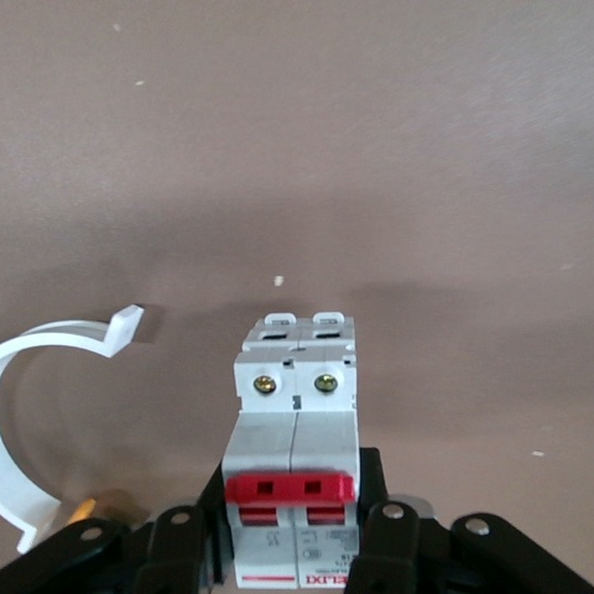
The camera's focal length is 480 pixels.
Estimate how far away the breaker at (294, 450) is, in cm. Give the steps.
Actual size ≈ 3.5 cm
Edge pixels: (225, 452), (357, 449)
Size in the image = √((357 − 225)² + (452 − 449)²) = 132 px
Depth = focal length × actual size / size in the image = 480 × 3.5 / 132 = 12.7 cm
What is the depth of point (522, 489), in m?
0.25
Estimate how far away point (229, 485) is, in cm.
12.3
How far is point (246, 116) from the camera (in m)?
0.21
